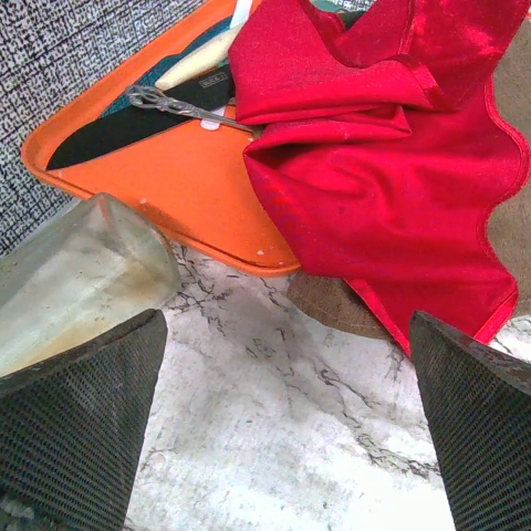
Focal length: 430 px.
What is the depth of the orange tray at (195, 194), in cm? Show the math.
Physical size ≈ 13.6 cm
Opposite edges: (52, 185), (248, 137)
Apparent size = √((248 - 52)² + (185 - 137)²) = 202 px
Depth = focal length × physical size / apparent size = 430 × 13.6 / 202 = 29.0 cm
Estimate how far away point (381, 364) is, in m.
0.23
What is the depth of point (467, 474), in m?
0.10
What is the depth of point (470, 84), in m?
0.30
